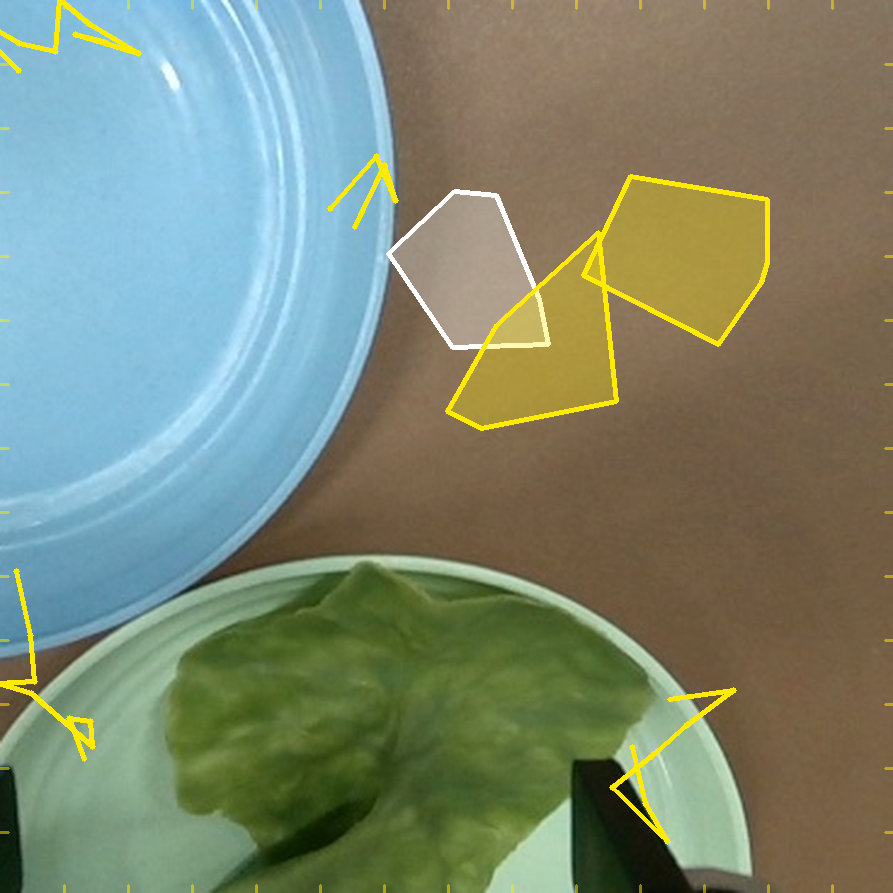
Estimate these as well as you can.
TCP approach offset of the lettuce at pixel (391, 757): 2.7 inches
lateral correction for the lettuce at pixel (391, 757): right
